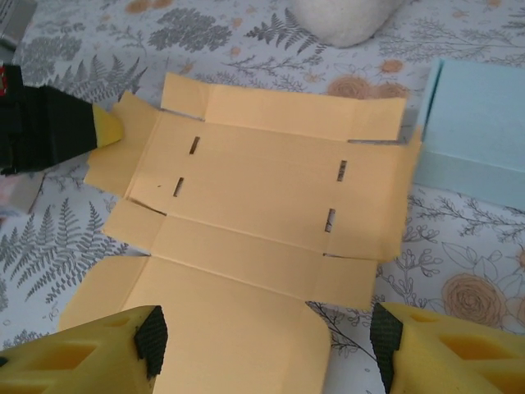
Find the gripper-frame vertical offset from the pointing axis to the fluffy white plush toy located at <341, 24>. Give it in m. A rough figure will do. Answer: up: 0.09 meters
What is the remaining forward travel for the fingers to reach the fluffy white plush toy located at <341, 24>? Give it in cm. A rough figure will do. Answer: 29 centimeters
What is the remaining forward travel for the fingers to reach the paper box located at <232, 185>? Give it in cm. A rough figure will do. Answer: 20 centimeters
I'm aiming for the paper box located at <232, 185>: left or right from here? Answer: left
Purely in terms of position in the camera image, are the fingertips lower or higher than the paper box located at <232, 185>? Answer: lower
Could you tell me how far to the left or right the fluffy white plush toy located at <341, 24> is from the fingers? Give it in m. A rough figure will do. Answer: right: 0.08 meters
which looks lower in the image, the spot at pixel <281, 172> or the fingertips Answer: the fingertips
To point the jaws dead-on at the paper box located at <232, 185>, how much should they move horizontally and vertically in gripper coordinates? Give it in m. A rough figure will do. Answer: left: 0.03 meters, down: 0.04 meters
